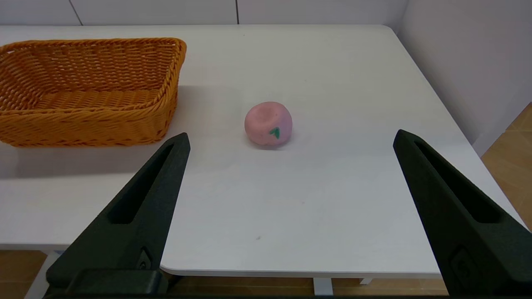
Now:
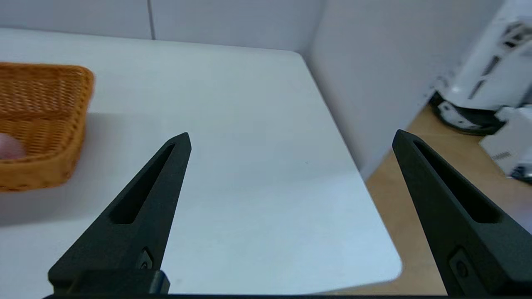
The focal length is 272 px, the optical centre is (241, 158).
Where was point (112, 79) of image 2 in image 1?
[201, 57]
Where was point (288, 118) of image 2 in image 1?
[379, 88]
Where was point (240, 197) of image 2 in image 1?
[329, 160]
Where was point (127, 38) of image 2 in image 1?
[214, 23]
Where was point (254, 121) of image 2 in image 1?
[342, 90]
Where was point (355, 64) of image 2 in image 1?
[465, 21]
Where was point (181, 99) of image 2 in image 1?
[266, 72]
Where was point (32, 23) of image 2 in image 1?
[136, 18]
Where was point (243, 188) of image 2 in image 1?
[332, 152]
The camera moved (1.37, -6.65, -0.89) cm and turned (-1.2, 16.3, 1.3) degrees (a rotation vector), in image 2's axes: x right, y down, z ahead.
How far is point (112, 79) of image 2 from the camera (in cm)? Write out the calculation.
Same point in image 1: (201, 57)
Lens distortion: too large to triangulate
Depth by eye ~ 54.2 cm
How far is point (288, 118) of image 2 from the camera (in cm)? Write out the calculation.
Same point in image 1: (379, 88)
Lens distortion: too large to triangulate
Depth by eye ~ 57.0 cm
